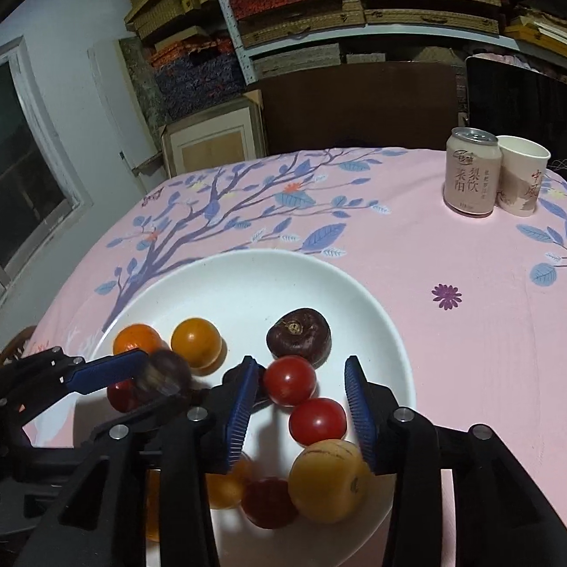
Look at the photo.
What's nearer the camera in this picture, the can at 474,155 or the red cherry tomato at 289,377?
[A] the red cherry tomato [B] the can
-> A
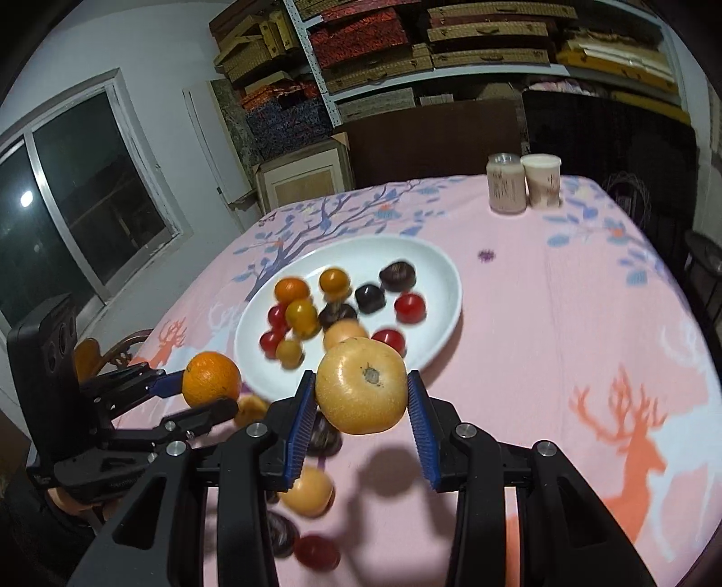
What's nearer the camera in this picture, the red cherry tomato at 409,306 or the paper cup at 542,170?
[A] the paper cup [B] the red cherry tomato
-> B
